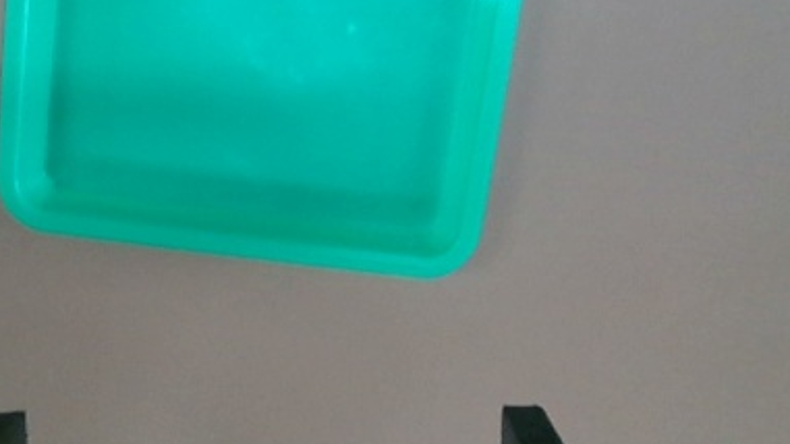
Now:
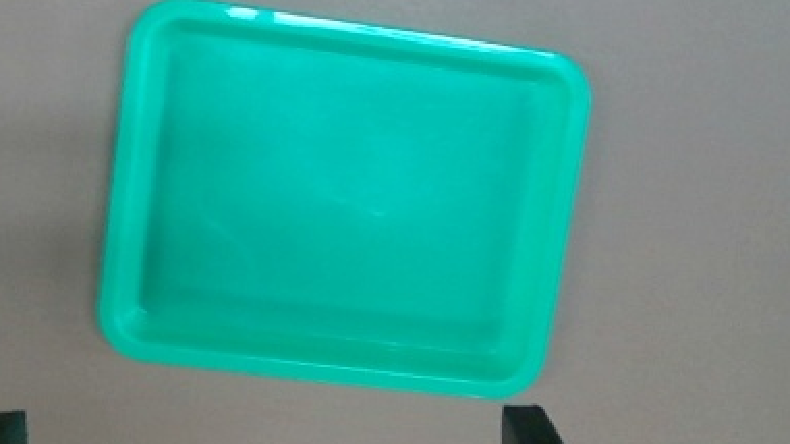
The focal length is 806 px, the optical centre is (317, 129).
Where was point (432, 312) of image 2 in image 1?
[360, 185]
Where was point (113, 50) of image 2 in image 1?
out of view
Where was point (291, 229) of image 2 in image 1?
[204, 93]
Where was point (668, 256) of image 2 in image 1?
[624, 125]
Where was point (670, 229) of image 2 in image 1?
[627, 95]
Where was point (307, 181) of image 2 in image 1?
[220, 40]
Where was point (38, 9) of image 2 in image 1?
out of view
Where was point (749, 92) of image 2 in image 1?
out of view
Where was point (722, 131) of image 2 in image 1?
out of view
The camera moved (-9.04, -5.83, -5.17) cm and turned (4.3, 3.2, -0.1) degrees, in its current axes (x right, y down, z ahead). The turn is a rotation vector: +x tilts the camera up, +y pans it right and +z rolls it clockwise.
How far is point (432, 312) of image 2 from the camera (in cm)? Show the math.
In image 1: (360, 185)
Lens distortion: small
Corrected for the turn = (360, 185) rotated by (-4.3, -3.2, 0.1) degrees = (315, 246)
Shift in x = 315 − 432 = -117 px
Pixels from centre = 315 − 317 = -2 px
Depth = (focal length × move right − pixels from centre × move ahead) / shift = (806 × (-9.04) − (-2) × (-5.17)) / (-117) = (-7286.24 − 10.34) / (-117) = -7296.58 / (-117) = 62.4 cm
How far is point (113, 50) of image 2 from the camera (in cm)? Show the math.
In image 1: out of view, so can't triangulate
Estimated depth ≈ 58.1 cm
